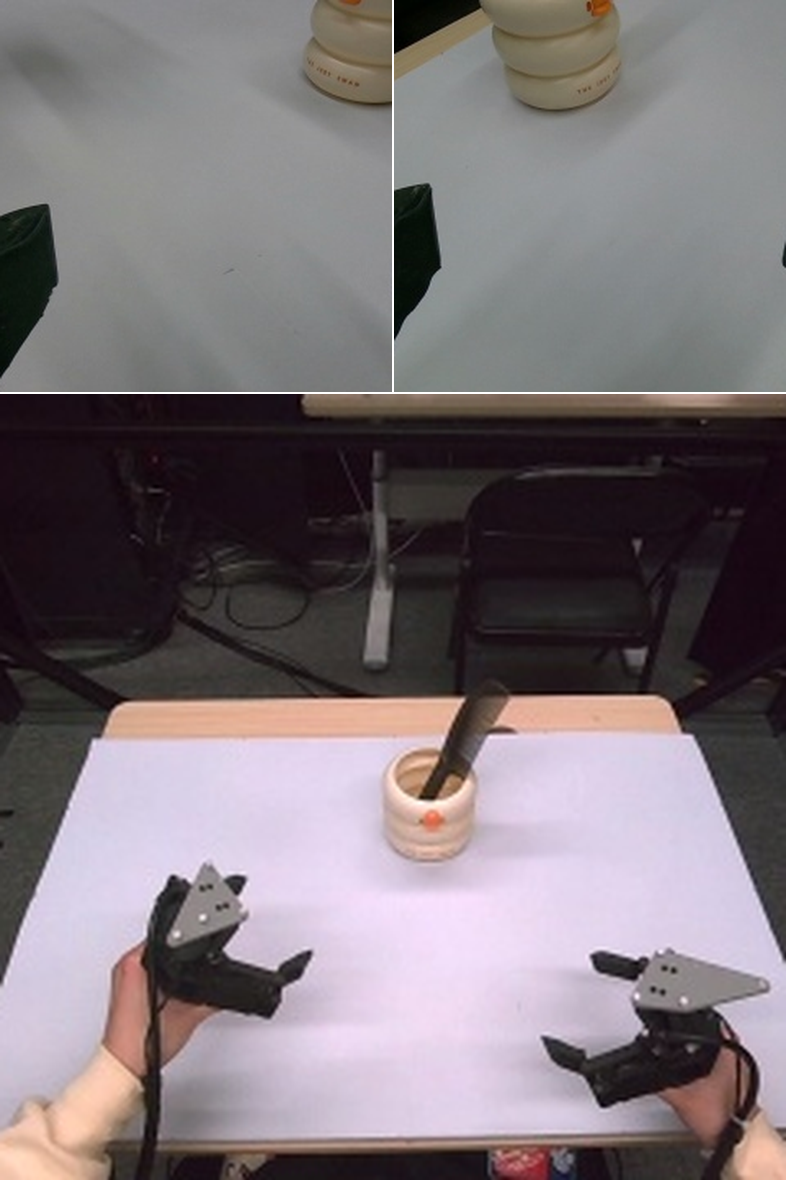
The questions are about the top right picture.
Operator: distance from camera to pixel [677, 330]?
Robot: 180 mm
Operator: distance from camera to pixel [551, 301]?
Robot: 196 mm
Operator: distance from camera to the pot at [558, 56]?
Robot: 255 mm
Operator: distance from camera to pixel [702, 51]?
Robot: 336 mm
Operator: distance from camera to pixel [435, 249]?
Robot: 89 mm
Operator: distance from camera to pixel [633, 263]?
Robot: 206 mm
